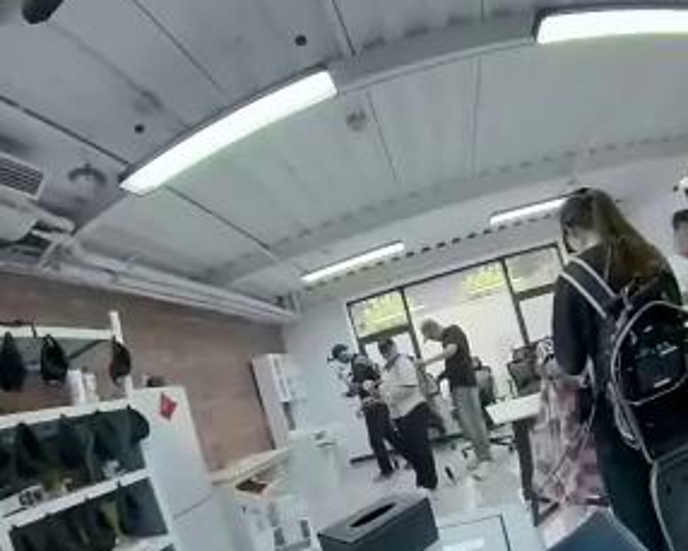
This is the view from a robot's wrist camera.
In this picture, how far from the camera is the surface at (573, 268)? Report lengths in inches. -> 40.7 inches.
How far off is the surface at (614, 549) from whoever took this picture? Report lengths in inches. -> 13.2 inches.
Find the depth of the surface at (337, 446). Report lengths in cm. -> 480.0 centimetres.
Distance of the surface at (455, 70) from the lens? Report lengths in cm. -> 234.8 centimetres.
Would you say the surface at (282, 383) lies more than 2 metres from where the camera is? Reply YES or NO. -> YES.
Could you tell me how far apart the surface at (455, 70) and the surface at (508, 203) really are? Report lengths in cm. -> 228.2 centimetres.
